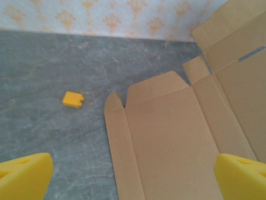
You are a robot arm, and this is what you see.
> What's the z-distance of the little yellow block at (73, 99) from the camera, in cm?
39.5 cm
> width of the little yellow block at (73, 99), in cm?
4.5 cm
